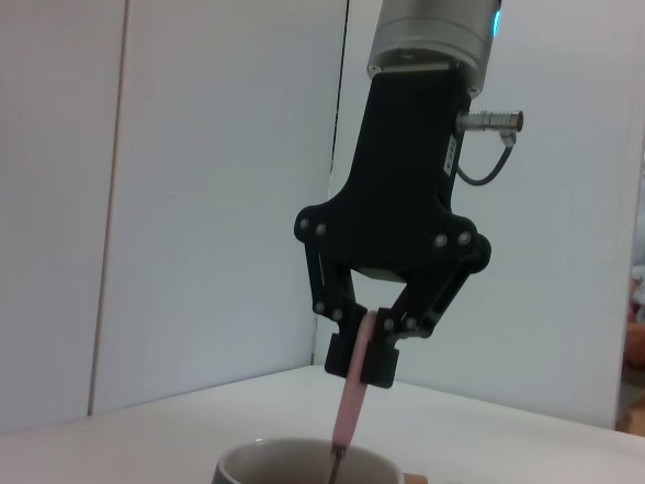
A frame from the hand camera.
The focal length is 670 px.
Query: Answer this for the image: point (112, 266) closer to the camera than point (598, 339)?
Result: Yes.
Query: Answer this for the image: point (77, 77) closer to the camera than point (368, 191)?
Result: No.
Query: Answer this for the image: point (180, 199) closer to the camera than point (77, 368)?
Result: No.
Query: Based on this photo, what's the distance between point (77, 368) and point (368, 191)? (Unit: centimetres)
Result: roughly 40 cm
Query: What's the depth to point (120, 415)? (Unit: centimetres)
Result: About 62 cm.
